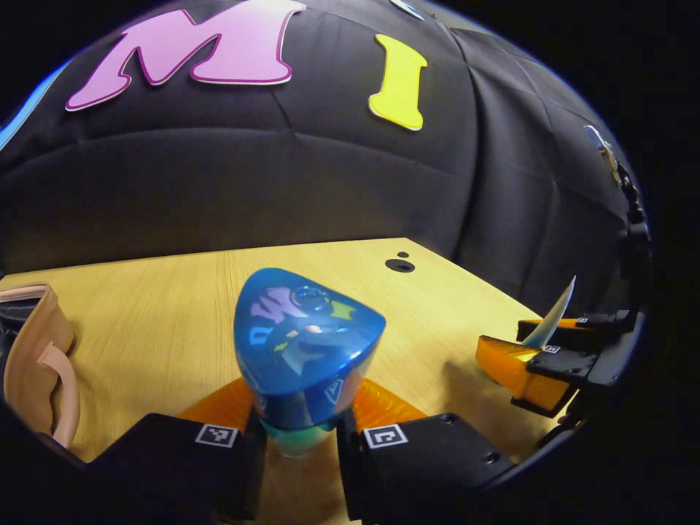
Compare the depth of the spot at (360, 408) and the wooden table at (165, 321). Which is farther? Answer: The wooden table at (165, 321)
I'm checking: the spot at (470, 305) further than 200 millimetres from the camera? Reply YES or NO. Answer: YES
From the camera's point of view, which is nearer: the spot at (411, 418) or the spot at (205, 212)? Answer: The spot at (411, 418)
I want to know how far the wooden table at (165, 321) is from the blue bottle at (304, 346). In mm, please. Answer: Approx. 246 millimetres
how far apart the spot at (209, 195) and the spot at (360, 408)
In mm, please. Answer: Approx. 360 millimetres
